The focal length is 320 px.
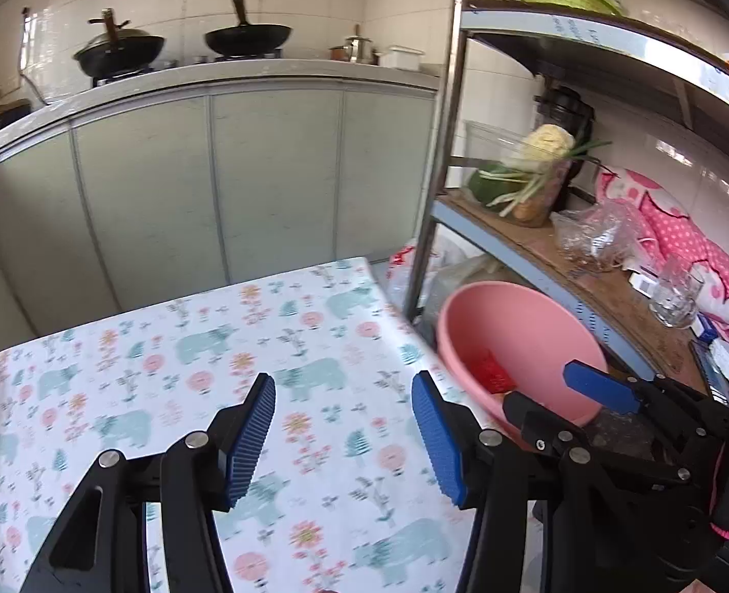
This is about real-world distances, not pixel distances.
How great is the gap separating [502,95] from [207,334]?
38.73 inches

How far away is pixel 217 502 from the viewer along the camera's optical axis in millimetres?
59

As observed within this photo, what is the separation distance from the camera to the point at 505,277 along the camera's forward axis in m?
0.678

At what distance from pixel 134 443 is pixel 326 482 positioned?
16.0 centimetres

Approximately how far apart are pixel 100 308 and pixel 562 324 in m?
1.194

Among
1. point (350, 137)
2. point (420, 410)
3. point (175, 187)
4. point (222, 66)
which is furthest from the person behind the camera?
point (350, 137)

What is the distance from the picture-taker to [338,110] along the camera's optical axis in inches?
33.21

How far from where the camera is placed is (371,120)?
0.914 meters

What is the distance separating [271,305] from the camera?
335mm

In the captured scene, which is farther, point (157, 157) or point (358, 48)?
point (358, 48)

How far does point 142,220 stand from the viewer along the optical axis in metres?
0.717

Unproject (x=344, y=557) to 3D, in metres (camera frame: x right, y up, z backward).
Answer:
(-0.010, -0.169, -0.153)

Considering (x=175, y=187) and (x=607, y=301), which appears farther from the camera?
(x=175, y=187)

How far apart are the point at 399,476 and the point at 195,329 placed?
241 mm

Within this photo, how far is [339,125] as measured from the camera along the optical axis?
876 mm

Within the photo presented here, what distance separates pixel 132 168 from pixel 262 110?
0.389 meters

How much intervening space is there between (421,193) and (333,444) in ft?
3.748

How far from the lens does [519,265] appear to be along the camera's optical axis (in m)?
0.471

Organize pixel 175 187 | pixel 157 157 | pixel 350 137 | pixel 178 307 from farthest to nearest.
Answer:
pixel 350 137
pixel 175 187
pixel 157 157
pixel 178 307

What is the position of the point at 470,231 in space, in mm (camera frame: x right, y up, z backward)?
(193, 117, -545)

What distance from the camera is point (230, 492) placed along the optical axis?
0.062 m

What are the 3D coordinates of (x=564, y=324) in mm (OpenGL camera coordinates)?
(277, -38, -374)
